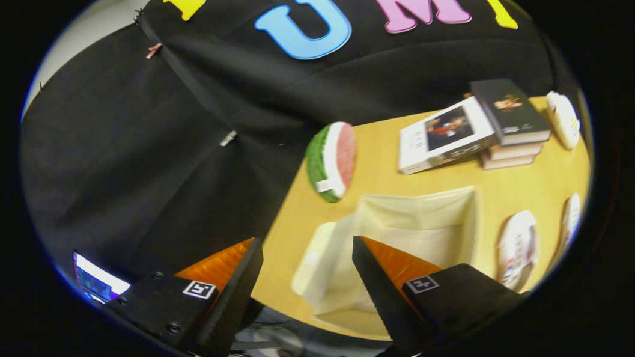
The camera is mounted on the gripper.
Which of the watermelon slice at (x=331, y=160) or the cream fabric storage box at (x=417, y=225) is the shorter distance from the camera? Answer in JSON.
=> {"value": "cream fabric storage box"}
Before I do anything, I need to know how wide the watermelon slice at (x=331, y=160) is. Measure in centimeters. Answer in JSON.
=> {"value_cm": 14.3}
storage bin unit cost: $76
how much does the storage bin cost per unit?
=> $76
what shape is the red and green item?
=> a wedge with a curved back
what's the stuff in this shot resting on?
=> a light wood-coloured tabletop
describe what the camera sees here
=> A gripper with orange-lined fingers is over a table holding a cream bin, a watermelon-slice item, a stack of books and some white shoe-like items, with a black cloth and colourful letters behind.
